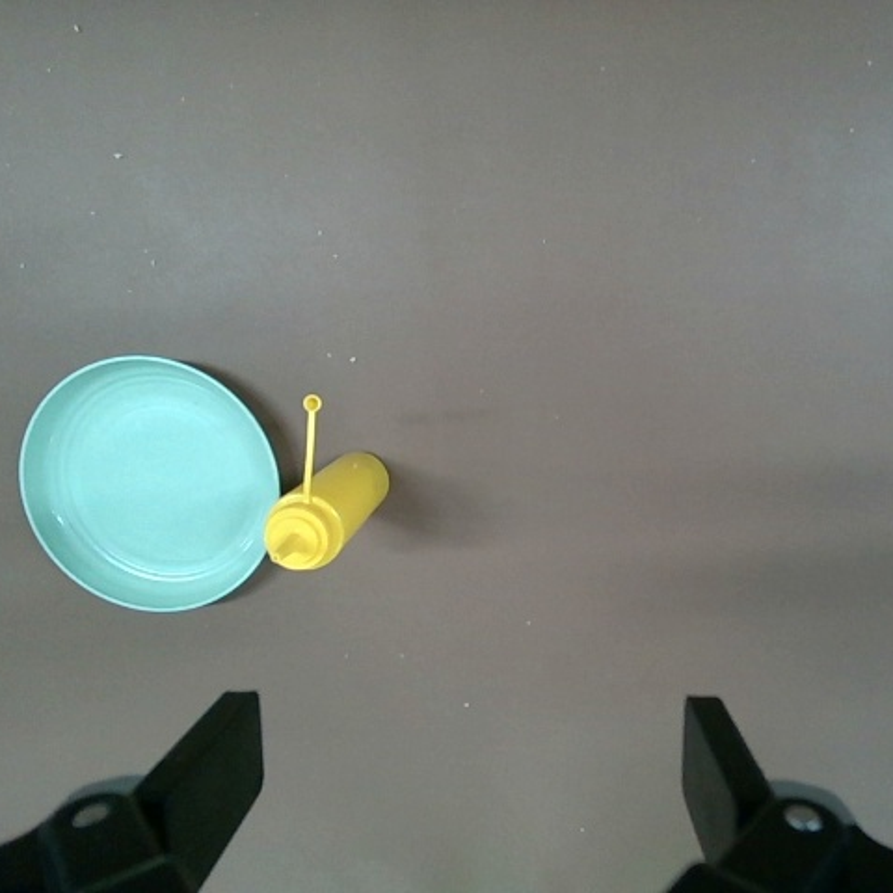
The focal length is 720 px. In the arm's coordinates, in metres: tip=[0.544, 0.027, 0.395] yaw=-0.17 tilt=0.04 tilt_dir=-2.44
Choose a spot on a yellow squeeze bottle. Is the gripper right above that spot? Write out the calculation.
Yellow squeeze bottle: pixel (322, 512)
Where the gripper would land: (521, 452)
Gap right in the picture ≈ -0.112 m
Gap up in the picture ≈ -0.012 m
Picture right, in the arm's axes = (cos(yaw), sin(yaw)) = (cos(-0.17), sin(-0.17)) = (0.986, -0.169)
Picture up, in the arm's axes = (-sin(yaw), cos(yaw)) = (0.169, 0.986)
Move = gap right × picture right + gap up × picture up = -0.112 × (0.986, -0.169) + (-0.012) × (0.169, 0.986) = (-0.112, 0.007) m
New position = tip + move = (0.544, 0.027) + (-0.112, 0.007) = (0.432, 0.034) m
Distance to move = √((-0.112)² + 0.007²) = 0.112 m
Lined up (within 0.02 m)? 0.112 ≥ 0.02, so no
